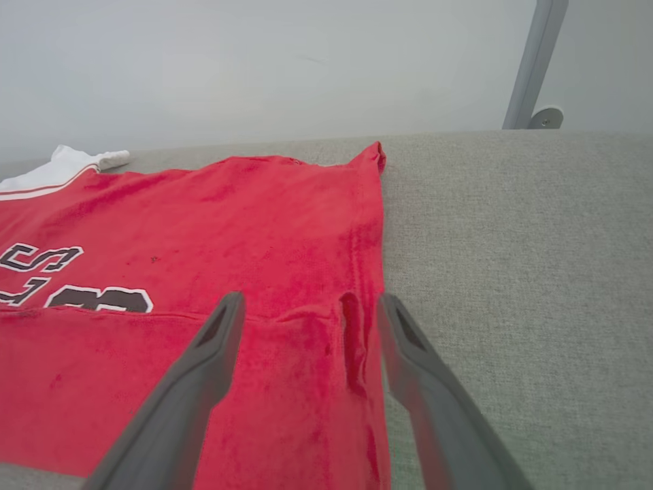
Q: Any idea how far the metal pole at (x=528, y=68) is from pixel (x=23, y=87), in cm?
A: approx. 70.3cm
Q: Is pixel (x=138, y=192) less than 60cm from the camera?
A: yes
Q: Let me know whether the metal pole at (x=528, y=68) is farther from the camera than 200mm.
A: yes
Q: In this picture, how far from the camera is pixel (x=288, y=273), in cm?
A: approx. 20.2cm
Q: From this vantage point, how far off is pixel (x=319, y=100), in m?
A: approx. 0.454m
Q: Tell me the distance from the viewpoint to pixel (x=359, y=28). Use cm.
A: approx. 38.7cm
